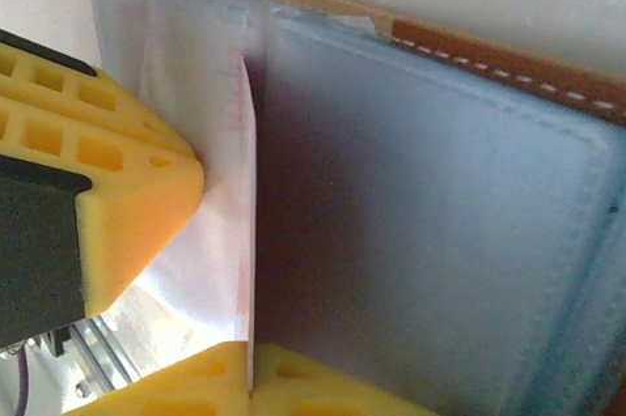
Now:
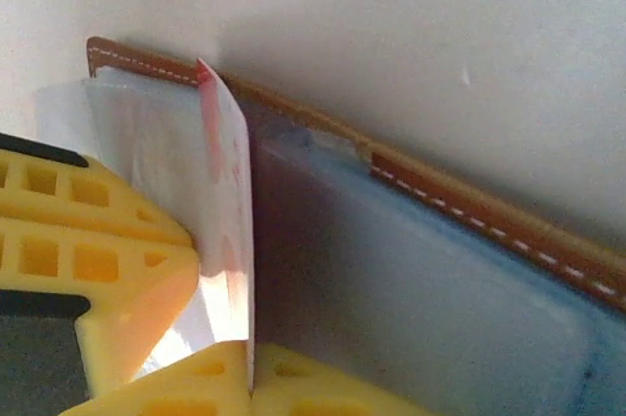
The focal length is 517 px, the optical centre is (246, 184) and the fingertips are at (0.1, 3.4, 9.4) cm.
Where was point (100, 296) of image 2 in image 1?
[103, 179]
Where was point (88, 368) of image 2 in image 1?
[86, 252]
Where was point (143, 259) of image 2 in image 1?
[148, 159]
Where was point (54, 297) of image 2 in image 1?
[56, 171]
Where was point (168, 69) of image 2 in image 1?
out of view
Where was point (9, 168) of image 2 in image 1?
[17, 62]
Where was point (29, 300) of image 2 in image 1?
[30, 169]
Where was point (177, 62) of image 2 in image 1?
out of view
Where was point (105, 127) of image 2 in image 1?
[114, 41]
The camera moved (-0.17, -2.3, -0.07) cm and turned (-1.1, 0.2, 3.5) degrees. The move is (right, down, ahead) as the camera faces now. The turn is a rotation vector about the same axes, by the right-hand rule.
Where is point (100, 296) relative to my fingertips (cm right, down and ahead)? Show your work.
Match in image 1: (103, 179)
Lens distortion: small
Without the rotation = (103, 179) rotated by (1.1, -0.2, -3.5) degrees = (101, 178)
Shift in y = 178 - 296 = -118 px
Pixels from centre = 178 - 184 = -6 px
Depth = (focal length * move down - pixels from centre * move ahead) / shift = (517 * (-2.3) - (-6) * (-0.07)) / (-118) = (-1189.1 - 0.42) / (-118) = -1189.52 / (-118) = 10.1 cm
Right of the camera = (x - centre x) * depth / focal length = (100 - 246) * 10.1 / 517 = -2.9 cm
Down from the camera = (y - centre y) * depth / focal length = (296 - 184) * 10.1 / 517 = 2.2 cm
Offset = (right, down, depth) - fingertips = (-2.9, 2.2, 10.1) - (0.1, 3.4, 9.4) = (-3.0, -1.2, 0.7) cm
Between the fingers? maybe
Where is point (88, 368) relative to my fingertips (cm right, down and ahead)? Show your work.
Match in image 1: (86, 252)
Lens distortion: small
Without the rotation = (86, 252) rotated by (1.1, -0.2, -3.5) degrees = (89, 252)
Shift in y = 252 - 368 = -116 px
Pixels from centre = 252 - 184 = 68 px
Depth = (focal length * move down - pixels from centre * move ahead) / shift = (517 * (-2.3) - 68 * (-0.07)) / (-116) = (-1189.1 - (-4.76)) / (-116) = -1184.34 / (-116) = 10.2 cm
Right of the camera = (x - centre x) * depth / focal length = (88 - 246) * 10.2 / 517 = -3.1 cm
Down from the camera = (y - centre y) * depth / focal length = (368 - 184) * 10.2 / 517 = 3.6 cm
Offset = (right, down, depth) - fingertips = (-3.1, 3.6, 10.2) - (0.1, 3.4, 9.4) = (-3.2, 0.2, 0.8) cm
Between the fingers? maybe
